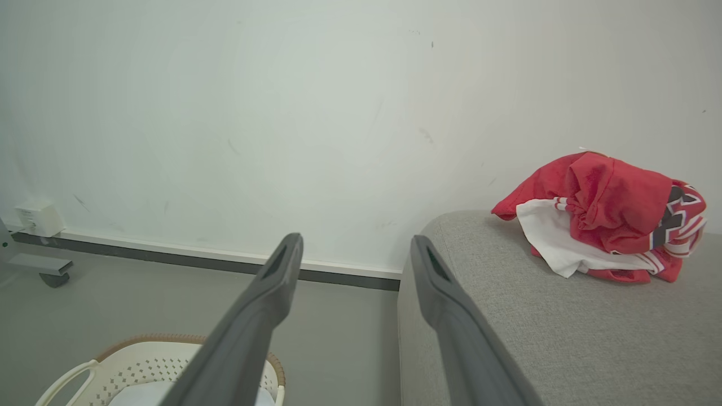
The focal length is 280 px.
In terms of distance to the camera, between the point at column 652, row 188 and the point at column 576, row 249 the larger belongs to the point at column 576, row 249.
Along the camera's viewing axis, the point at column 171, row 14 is 495 mm out.
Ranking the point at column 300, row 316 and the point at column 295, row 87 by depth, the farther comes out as the point at column 300, row 316.
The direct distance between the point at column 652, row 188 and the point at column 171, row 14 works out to 773 mm.
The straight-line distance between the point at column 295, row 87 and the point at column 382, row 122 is 185 mm.
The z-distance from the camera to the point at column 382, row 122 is 562 mm.
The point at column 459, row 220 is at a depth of 464 mm.
